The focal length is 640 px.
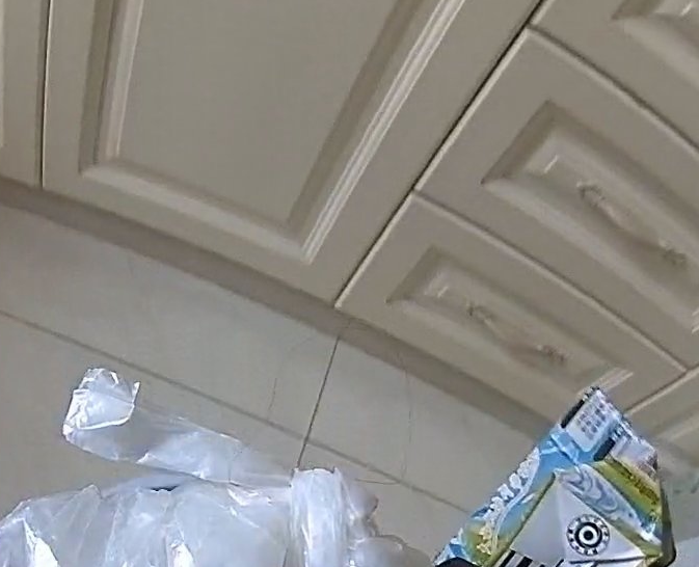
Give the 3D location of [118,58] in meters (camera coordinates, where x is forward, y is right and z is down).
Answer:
(0.666, -0.234, -0.262)

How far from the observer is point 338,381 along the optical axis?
911 millimetres

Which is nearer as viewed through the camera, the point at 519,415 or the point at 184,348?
the point at 184,348

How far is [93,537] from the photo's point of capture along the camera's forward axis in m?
0.096

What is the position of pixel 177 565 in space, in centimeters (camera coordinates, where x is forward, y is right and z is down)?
(9.2, -2.7, 4.3)

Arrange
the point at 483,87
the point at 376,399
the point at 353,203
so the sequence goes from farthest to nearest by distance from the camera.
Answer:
the point at 376,399, the point at 353,203, the point at 483,87

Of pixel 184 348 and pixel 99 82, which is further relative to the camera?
pixel 184 348

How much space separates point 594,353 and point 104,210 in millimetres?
685

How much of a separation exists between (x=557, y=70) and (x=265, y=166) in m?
0.346

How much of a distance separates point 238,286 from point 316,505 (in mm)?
842

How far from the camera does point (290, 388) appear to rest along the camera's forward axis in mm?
872

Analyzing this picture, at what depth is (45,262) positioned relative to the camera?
83.8cm

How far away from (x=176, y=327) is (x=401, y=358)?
1.094 feet

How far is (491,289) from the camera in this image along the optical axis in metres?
0.812

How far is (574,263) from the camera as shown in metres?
0.737

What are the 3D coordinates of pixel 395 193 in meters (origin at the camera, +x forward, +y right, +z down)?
(0.741, 0.053, -0.103)

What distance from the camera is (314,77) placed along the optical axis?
64.6cm

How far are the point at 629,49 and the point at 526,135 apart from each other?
14.8 centimetres

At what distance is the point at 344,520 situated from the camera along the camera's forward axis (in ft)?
0.334

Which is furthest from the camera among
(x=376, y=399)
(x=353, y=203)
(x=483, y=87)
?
(x=376, y=399)

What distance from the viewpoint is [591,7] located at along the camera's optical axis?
51.1 cm

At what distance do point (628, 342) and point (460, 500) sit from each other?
0.326 metres
